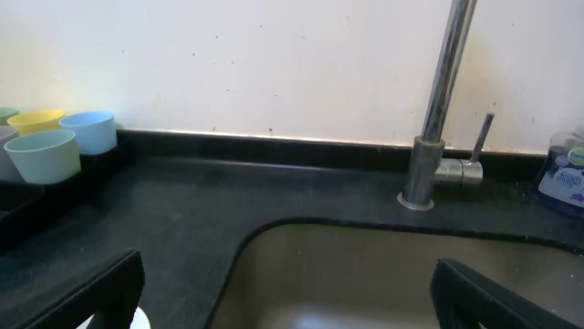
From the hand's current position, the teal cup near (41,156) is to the left.
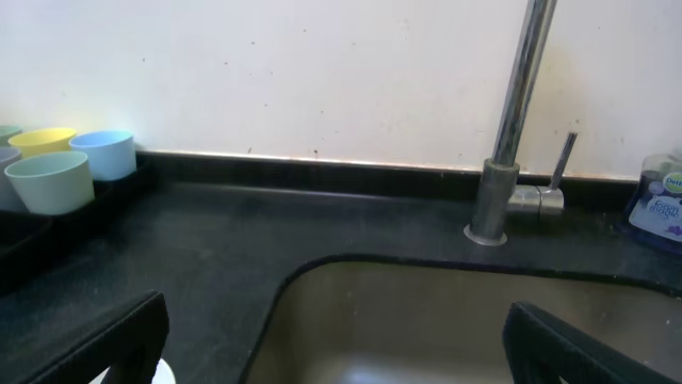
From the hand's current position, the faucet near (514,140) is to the right.
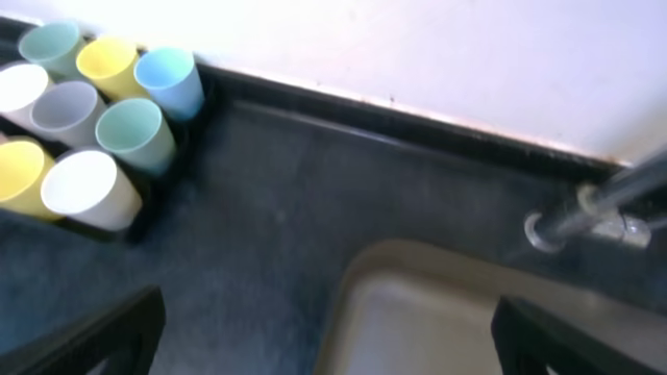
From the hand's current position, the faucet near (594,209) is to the right.
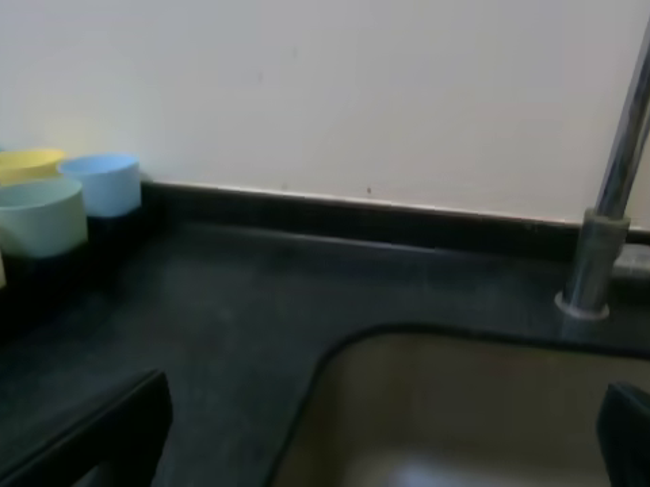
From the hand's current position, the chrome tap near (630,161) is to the right.
